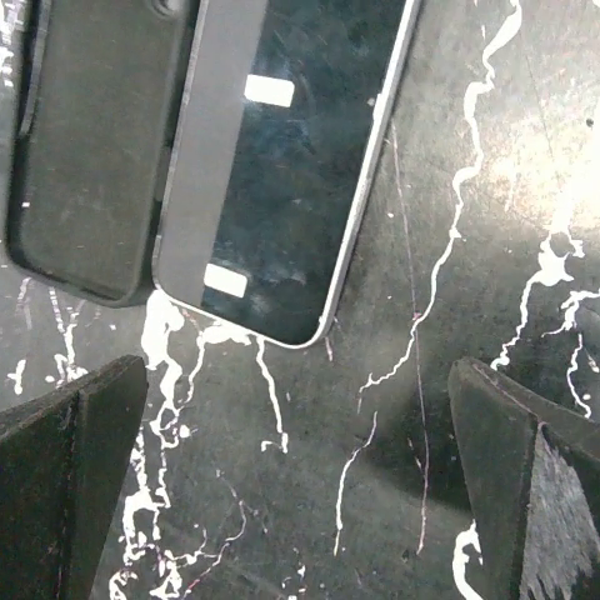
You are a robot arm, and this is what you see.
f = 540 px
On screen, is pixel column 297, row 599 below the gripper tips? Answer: yes
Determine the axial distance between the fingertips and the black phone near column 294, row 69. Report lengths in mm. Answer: 81 millimetres
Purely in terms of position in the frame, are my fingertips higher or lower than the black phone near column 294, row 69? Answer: lower
